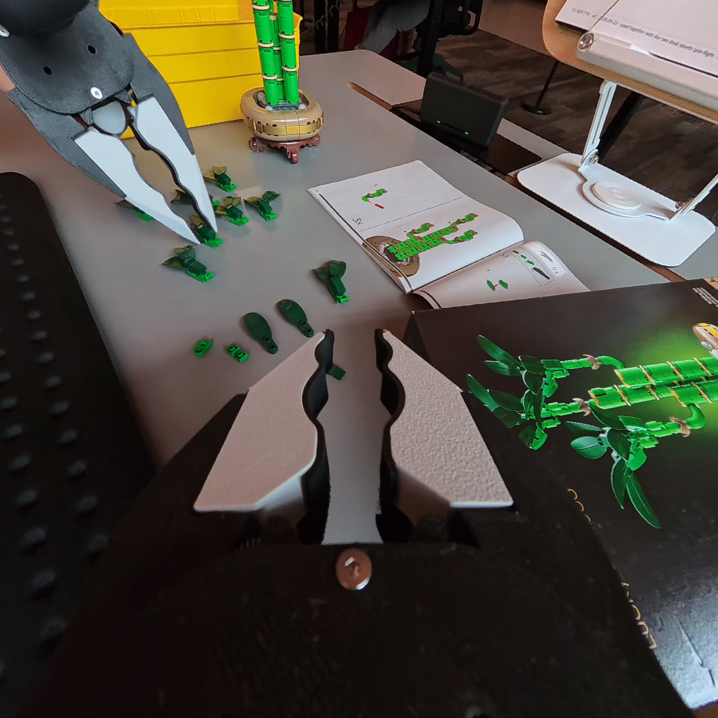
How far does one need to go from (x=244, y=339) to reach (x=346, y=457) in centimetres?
12.4

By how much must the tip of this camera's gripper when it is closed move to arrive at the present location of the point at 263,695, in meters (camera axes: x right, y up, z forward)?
(-0.011, -0.056, -0.115)

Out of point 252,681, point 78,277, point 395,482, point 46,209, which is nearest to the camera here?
point 252,681

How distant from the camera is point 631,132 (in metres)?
2.471

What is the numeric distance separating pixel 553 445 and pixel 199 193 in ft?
1.073

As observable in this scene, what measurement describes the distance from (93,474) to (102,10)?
648 millimetres

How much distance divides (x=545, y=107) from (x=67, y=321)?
3.649 meters

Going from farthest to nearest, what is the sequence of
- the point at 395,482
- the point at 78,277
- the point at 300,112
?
1. the point at 300,112
2. the point at 78,277
3. the point at 395,482

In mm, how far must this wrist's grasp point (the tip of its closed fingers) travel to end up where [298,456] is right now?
88

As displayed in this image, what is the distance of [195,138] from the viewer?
15.99 inches

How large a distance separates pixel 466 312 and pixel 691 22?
1.106 feet

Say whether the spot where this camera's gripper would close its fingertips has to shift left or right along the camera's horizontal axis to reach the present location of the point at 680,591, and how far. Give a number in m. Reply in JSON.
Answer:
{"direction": "right", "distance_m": 0.132}

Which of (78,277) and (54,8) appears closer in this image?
(54,8)

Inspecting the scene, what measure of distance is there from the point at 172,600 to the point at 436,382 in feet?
0.266

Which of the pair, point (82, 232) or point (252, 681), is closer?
point (252, 681)

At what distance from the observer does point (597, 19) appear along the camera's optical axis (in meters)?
0.290

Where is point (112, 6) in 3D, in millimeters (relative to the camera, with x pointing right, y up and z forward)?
(-349, 498, 425)

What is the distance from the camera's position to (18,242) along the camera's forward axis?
0.250 metres

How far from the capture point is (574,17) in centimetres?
30.1

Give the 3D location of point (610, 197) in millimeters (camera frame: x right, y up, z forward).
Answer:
(329, 211, 394)

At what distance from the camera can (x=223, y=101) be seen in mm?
416

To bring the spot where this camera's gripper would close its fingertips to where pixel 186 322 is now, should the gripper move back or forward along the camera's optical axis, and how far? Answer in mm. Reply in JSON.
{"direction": "forward", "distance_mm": 94}

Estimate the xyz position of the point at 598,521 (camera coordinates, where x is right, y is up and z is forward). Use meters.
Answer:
(0.106, -0.072, 0.134)

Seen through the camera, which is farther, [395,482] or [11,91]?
[11,91]

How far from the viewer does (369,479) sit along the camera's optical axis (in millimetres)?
195

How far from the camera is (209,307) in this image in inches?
10.12

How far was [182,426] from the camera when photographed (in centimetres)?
20.2
